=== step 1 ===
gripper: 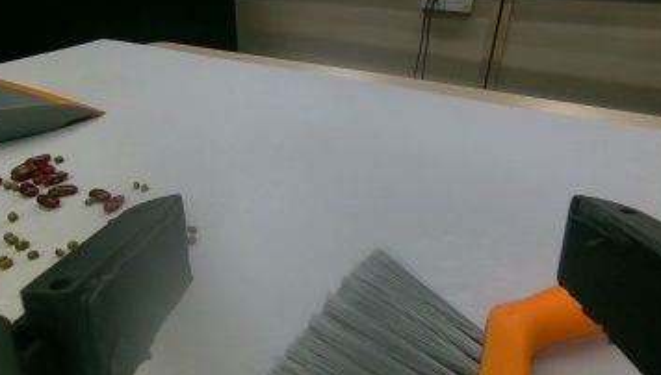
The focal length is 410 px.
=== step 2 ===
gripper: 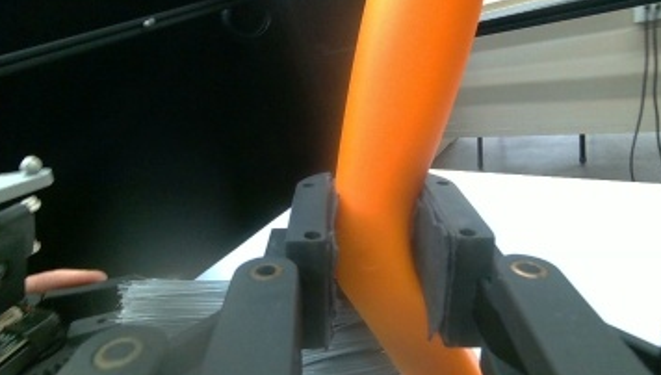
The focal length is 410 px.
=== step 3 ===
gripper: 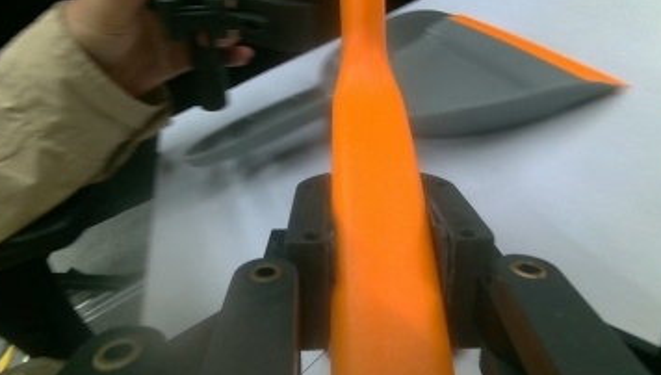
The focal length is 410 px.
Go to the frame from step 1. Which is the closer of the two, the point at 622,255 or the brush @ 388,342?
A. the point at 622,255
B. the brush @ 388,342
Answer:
A
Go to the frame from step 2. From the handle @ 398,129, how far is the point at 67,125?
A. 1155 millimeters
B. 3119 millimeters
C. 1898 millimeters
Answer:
A
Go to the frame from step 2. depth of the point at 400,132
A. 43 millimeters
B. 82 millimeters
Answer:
B
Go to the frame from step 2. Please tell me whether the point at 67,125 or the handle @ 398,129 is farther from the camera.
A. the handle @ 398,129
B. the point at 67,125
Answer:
B
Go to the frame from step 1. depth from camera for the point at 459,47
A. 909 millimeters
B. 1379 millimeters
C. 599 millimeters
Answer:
B
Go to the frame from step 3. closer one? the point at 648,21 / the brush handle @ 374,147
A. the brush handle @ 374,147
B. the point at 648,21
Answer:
A
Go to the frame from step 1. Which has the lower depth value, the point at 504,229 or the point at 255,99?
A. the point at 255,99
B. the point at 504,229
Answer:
B
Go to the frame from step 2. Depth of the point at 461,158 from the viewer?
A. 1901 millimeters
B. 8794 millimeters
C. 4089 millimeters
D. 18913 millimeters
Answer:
A
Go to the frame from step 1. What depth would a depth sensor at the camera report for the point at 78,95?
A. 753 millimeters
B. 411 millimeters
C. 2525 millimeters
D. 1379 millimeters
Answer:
B
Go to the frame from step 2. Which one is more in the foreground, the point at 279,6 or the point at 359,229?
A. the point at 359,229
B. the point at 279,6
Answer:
A
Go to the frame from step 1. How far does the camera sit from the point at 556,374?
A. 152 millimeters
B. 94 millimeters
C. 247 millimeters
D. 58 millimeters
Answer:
A
